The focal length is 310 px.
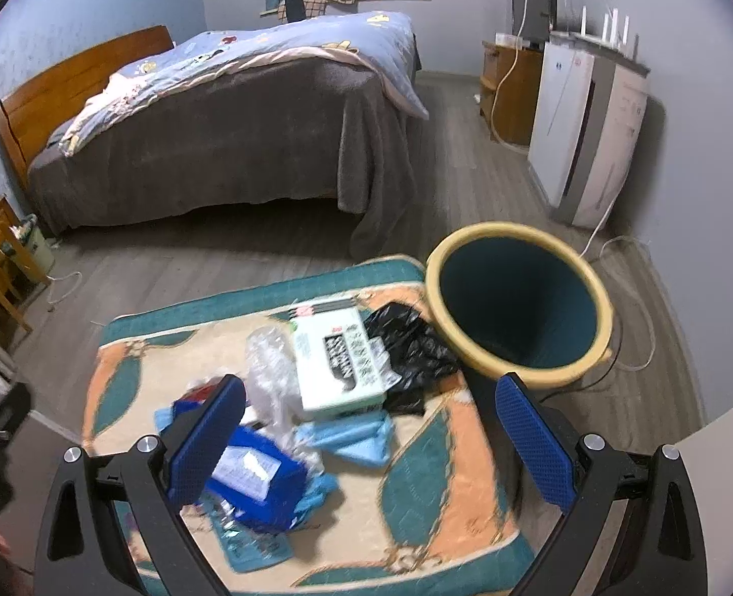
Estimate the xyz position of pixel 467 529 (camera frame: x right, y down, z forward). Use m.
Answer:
(0.088, 0.205, 0.208)

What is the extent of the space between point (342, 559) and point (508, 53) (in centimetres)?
161.9

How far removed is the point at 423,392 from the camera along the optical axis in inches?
11.77

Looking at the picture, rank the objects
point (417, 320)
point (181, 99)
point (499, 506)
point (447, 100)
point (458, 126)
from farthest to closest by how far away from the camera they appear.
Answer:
point (447, 100), point (458, 126), point (181, 99), point (417, 320), point (499, 506)

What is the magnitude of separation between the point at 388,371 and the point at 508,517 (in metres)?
0.191

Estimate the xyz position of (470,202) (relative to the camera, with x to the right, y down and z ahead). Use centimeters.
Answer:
(33.6, -30.7, 93.3)

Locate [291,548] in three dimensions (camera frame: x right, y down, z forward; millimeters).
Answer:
(-70, 233, 213)

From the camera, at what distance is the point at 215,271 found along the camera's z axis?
795 mm

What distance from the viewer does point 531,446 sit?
7.7 cm

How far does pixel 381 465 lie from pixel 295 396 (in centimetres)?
10.4

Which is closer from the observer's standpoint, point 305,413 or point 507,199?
point 305,413

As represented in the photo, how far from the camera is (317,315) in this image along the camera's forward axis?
1.048ft

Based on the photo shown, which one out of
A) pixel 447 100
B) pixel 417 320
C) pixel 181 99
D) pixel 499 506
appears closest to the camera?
pixel 499 506

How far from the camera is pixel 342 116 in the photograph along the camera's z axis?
21.75 inches

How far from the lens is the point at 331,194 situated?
70.2 cm

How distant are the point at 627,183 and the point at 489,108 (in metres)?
0.820

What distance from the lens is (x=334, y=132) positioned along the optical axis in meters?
0.586

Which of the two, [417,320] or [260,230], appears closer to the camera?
[417,320]

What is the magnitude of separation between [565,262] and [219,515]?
54.1 cm

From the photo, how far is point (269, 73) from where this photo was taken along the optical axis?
0.527 metres

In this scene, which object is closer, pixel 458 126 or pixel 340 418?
pixel 340 418

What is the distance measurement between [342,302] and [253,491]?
209 mm

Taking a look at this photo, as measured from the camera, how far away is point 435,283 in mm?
366
